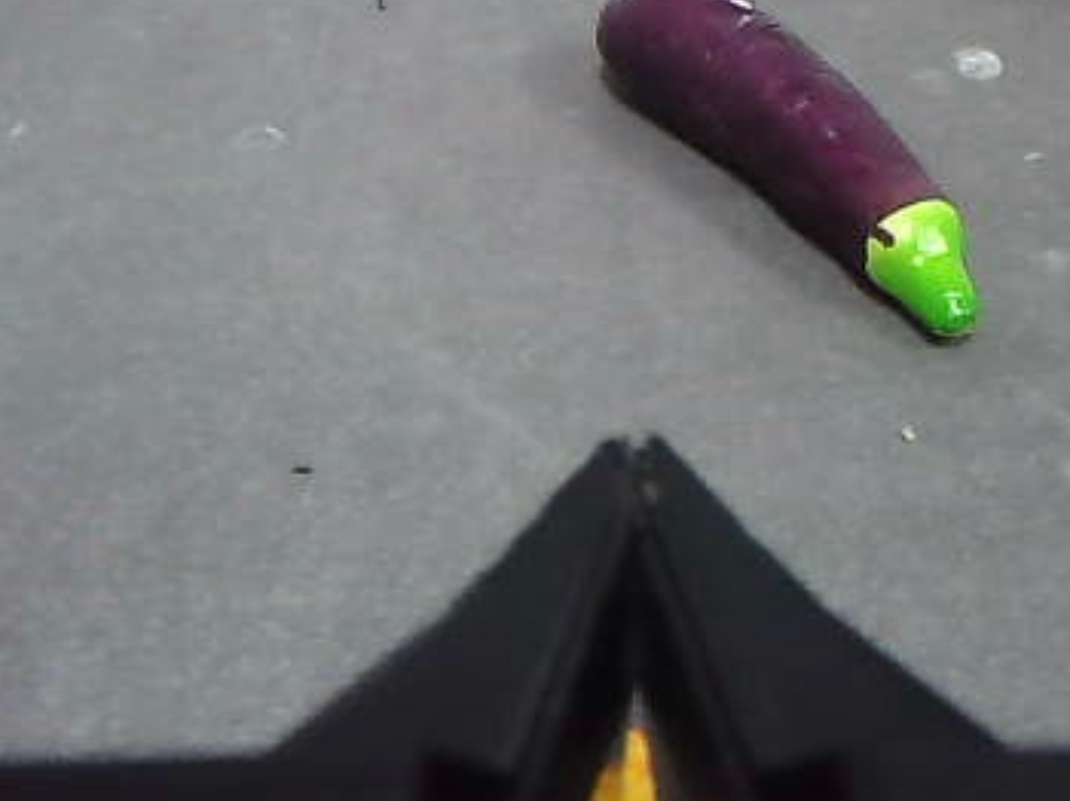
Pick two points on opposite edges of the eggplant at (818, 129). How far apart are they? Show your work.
Real size ≈ 4.0 cm
Endpoints: (764, 200), (851, 87)
Apparent size = sqrt((851 - 764)^2 + (200 - 87)^2) = 143 px
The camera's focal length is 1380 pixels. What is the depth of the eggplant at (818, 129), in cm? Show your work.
Depth = focal length * real size / apparent size = 1380 * 4.0 / 143 = 38.6 cm
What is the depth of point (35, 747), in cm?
24.8
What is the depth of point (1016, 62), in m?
0.460
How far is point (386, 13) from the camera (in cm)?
49.7
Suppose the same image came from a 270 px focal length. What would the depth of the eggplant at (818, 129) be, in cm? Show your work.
Depth = focal length * real size / apparent size = 270 * 4.0 / 143 = 7.6 cm
